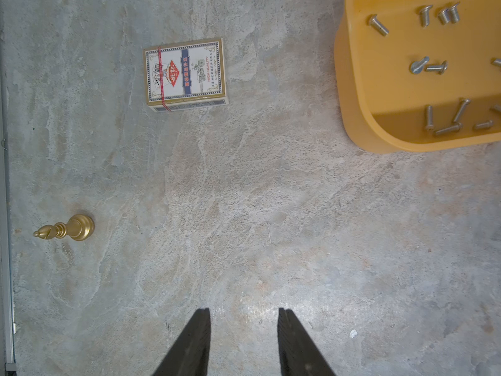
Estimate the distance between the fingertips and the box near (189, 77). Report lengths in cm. Distance is 21.9 cm.
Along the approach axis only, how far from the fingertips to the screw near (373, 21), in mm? 207 mm or so.
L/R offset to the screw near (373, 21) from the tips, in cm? Around 13.2 cm right.
